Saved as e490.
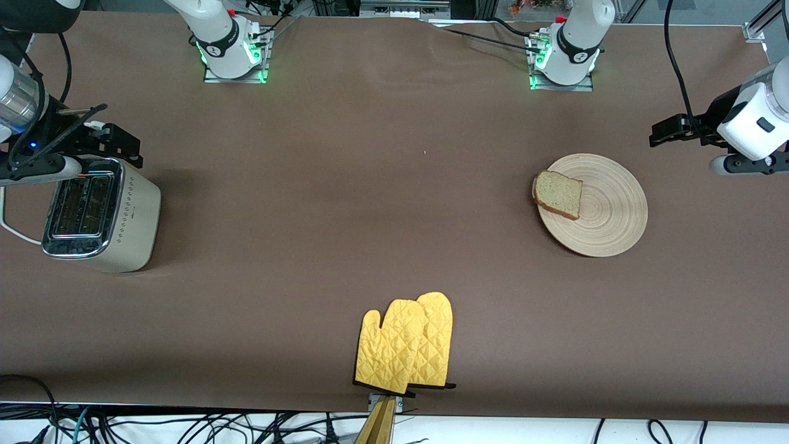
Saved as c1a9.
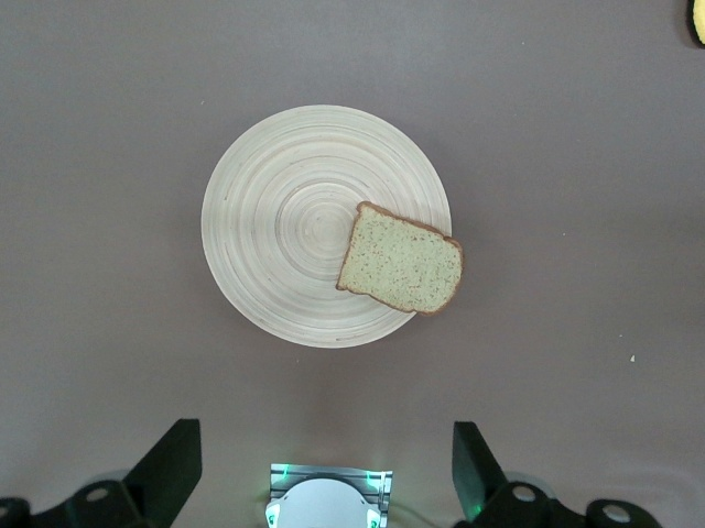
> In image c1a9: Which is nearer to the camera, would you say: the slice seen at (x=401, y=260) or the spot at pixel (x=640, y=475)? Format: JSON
{"estimate": "slice seen at (x=401, y=260)"}
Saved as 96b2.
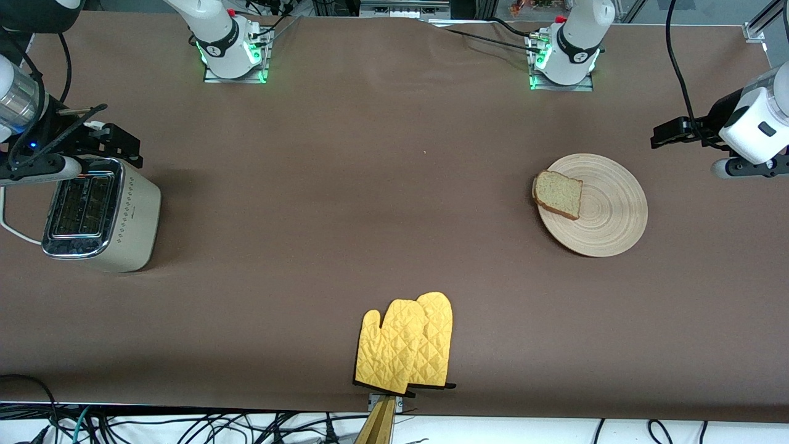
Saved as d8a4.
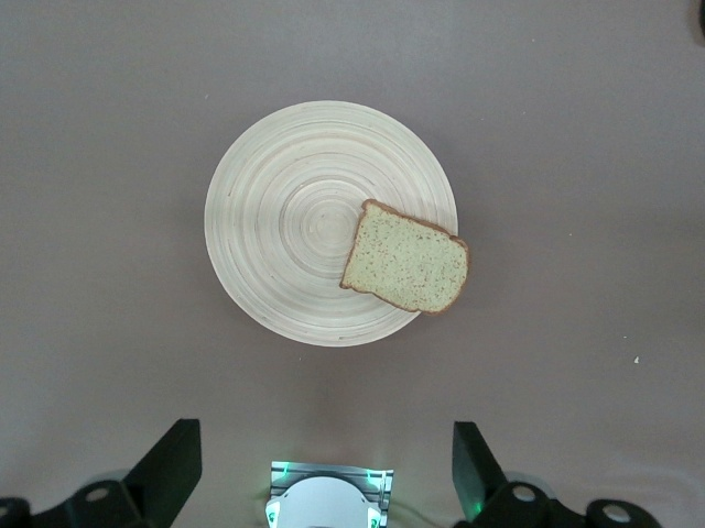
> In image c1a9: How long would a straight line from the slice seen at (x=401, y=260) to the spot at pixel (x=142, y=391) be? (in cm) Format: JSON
{"estimate_cm": 43.6}
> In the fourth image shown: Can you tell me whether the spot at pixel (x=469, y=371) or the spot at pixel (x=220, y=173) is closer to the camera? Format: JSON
{"estimate": "spot at pixel (x=220, y=173)"}
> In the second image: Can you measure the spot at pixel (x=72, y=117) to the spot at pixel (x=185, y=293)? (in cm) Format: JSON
{"estimate_cm": 25.0}
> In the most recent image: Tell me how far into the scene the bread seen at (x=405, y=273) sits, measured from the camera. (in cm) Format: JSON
{"estimate_cm": 51.1}
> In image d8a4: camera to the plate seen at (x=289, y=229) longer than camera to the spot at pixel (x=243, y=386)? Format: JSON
{"estimate": false}
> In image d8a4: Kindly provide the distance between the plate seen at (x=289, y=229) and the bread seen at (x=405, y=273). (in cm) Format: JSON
{"estimate_cm": 15.4}
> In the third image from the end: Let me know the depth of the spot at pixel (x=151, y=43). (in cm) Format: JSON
{"estimate_cm": 47.5}
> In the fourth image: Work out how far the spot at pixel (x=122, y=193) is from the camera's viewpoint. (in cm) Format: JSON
{"estimate_cm": 52.7}
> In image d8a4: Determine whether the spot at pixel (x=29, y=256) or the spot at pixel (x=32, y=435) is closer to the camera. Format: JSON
{"estimate": "spot at pixel (x=29, y=256)"}
